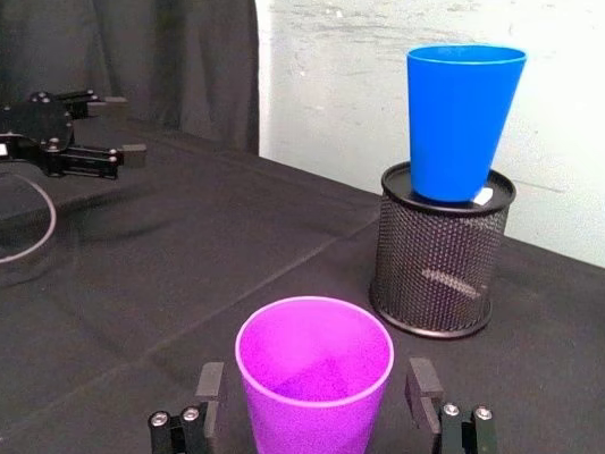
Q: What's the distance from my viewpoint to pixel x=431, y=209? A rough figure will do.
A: 266 mm.
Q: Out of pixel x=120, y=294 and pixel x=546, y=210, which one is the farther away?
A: Pixel x=546, y=210.
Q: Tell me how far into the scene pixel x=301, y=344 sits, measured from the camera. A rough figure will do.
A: 211 mm.
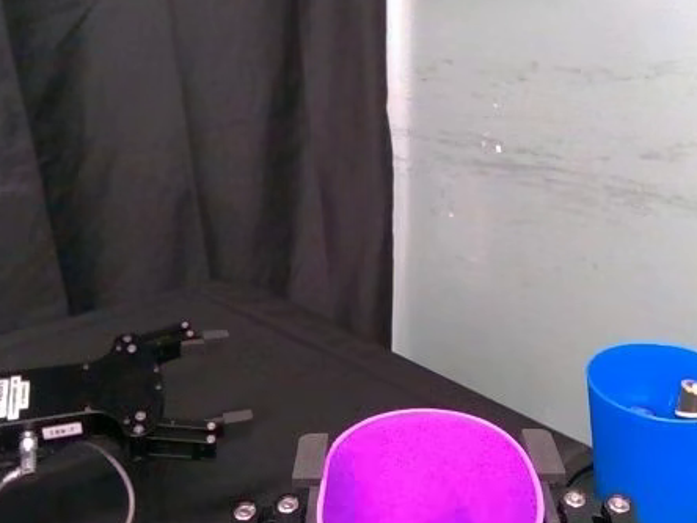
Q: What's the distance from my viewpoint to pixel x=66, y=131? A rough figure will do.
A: 763 mm.
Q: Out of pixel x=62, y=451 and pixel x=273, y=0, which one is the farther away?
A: Pixel x=273, y=0.
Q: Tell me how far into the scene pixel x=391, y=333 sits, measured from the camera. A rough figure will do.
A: 1087 mm.
